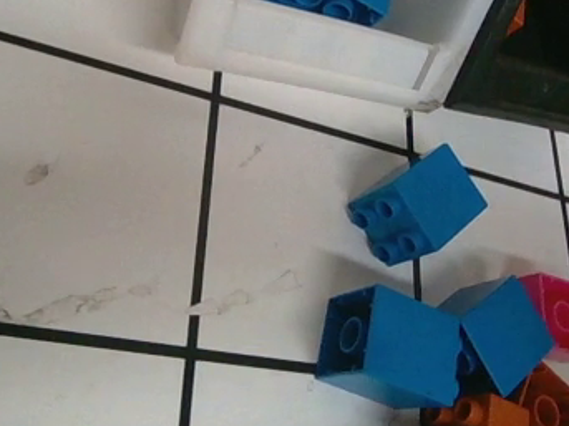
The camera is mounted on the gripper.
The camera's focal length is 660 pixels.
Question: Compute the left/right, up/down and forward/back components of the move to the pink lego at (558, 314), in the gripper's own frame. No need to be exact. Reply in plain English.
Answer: Shift 13 cm right, 12 cm down and 15 cm forward.

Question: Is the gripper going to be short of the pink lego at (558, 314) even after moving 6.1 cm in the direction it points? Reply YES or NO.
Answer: YES.

